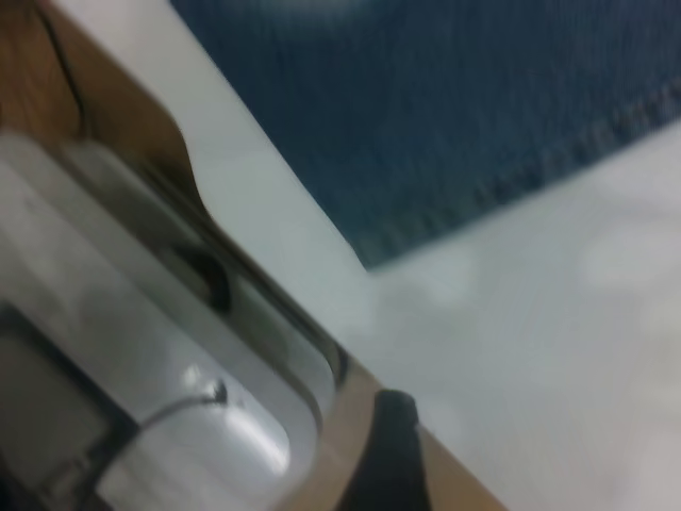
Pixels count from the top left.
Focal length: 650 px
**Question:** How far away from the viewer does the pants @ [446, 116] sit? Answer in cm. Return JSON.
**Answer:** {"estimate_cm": 33}

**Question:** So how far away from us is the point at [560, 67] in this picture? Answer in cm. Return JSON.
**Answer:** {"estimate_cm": 32}

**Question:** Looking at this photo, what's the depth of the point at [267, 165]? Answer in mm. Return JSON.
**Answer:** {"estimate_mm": 341}

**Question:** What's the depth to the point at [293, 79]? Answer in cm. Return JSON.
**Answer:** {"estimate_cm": 34}

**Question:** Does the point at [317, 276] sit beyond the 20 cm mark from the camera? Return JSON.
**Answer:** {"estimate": true}

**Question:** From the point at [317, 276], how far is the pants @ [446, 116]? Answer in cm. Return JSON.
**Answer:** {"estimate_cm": 11}

